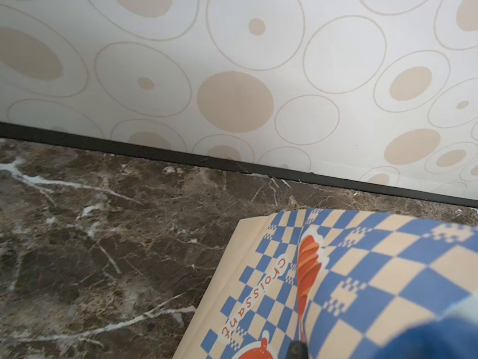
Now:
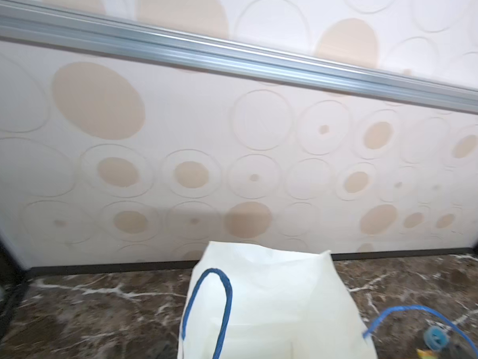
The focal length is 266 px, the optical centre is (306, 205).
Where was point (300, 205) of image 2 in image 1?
[319, 100]
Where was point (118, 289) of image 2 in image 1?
[15, 167]
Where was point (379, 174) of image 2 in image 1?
[447, 80]
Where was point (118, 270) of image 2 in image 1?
[16, 136]
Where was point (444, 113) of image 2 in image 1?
out of view
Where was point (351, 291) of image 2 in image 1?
hidden
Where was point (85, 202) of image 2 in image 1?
out of view
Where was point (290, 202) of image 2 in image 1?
[305, 91]
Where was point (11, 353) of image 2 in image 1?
out of view
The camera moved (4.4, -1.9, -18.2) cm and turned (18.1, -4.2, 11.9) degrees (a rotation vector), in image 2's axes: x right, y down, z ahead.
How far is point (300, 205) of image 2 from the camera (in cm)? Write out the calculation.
In image 1: (319, 100)
Lens distortion: small, but non-square pixels can throw off triangulation
Depth ≈ 59.4 cm
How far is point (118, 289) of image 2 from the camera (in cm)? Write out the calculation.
In image 1: (15, 167)
Lens distortion: small, but non-square pixels can throw off triangulation
Depth ≈ 51.4 cm
